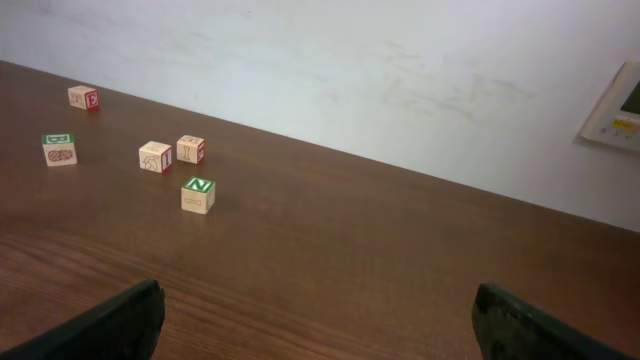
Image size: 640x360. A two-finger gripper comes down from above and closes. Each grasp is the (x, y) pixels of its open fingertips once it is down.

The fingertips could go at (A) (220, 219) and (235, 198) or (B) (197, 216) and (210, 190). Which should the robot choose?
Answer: B

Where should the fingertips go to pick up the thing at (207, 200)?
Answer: [[178, 195], [218, 207]]

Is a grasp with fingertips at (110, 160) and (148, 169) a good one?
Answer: No

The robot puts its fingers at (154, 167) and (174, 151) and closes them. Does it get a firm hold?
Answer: No

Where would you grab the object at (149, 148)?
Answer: [[137, 159], [174, 167]]

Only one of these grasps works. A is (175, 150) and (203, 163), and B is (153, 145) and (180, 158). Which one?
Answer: A

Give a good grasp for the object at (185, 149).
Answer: [[175, 152], [207, 158]]

